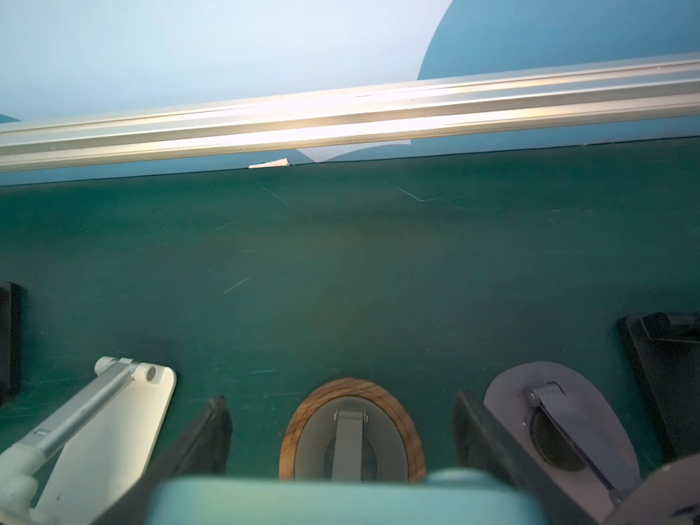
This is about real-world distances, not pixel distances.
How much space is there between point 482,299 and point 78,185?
1.506 feet

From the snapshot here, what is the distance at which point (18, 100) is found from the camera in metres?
0.260

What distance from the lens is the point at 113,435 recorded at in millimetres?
208

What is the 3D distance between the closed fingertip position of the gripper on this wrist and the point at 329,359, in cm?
13.7

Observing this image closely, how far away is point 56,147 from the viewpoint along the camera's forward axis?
9.61 inches

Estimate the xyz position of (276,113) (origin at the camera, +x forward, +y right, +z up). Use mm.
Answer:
(230, -61, 115)

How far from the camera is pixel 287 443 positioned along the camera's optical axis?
204mm

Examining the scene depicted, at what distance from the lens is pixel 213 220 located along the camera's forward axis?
297mm

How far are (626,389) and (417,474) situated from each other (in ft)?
0.490

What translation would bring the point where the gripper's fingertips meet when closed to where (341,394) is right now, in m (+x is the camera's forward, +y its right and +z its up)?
(0.117, 0.000, -0.043)

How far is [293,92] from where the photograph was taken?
0.259 m

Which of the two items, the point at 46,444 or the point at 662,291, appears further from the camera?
the point at 662,291

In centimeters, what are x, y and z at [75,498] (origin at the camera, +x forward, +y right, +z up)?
(19.5, -18.1, -14.5)

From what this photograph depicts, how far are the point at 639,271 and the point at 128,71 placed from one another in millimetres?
459

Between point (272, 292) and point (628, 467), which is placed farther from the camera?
point (272, 292)

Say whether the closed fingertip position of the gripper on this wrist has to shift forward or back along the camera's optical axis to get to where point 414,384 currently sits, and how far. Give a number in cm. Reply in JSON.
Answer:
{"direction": "forward", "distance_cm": 12.4}

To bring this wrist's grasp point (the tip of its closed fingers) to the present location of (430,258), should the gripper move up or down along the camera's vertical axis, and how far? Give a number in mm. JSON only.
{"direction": "up", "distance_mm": 48}

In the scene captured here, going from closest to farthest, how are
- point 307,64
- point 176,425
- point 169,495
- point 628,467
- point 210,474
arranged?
1. point 169,495
2. point 210,474
3. point 628,467
4. point 176,425
5. point 307,64

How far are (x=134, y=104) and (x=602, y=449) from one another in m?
0.425

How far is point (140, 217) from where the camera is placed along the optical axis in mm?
305

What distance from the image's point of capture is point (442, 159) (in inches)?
12.17

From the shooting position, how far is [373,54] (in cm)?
23.9

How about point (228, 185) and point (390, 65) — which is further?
point (228, 185)

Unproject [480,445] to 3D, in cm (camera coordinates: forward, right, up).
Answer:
(8.2, 3.3, -4.4)

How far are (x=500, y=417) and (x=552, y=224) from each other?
6.32 inches

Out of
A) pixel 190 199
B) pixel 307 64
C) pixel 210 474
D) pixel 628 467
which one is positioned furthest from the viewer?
pixel 190 199

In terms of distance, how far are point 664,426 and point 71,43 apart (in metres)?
0.507
